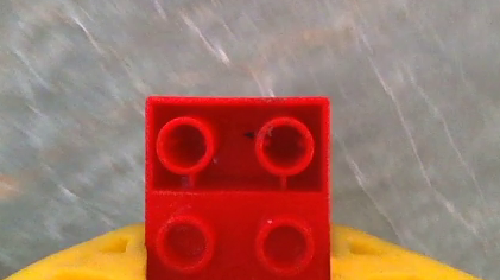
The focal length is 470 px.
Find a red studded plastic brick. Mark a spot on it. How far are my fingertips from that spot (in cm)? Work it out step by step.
Where the fingertips would meet: pixel (246, 250), depth ~ 9.3 cm
Red studded plastic brick: pixel (238, 165), depth ~ 7.7 cm
Forward = object depth - fingertip depth = 7.7 - 9.3 = -1.6 cm
Right of the fingertips ~ -0.1 cm
Down from the fingertips ~ -2.0 cm
Total distance = sqrt(forward**2 + right**2 + down**2) = sqrt((-1.6)**2 + (-0.1)**2 + (-2.0)**2) = 2.6 cm
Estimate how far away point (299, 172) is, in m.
0.08
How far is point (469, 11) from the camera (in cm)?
12.7
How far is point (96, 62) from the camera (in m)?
0.14
